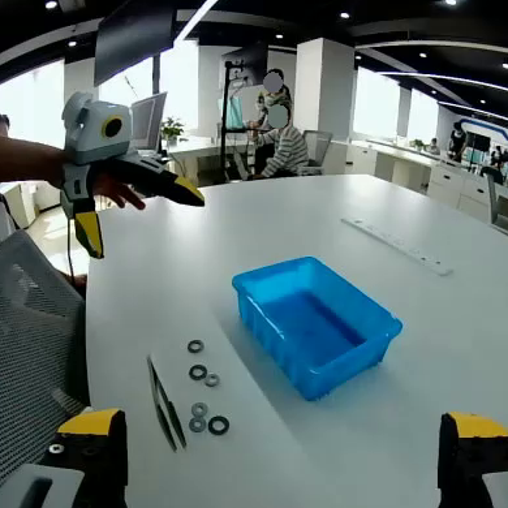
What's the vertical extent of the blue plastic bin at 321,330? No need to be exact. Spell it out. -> Five centimetres
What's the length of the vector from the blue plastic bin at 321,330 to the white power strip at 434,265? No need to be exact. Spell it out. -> Thirty-two centimetres
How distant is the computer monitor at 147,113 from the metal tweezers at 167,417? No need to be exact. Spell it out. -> One hundred five centimetres
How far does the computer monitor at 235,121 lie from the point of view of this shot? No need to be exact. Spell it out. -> One hundred seventy-six centimetres
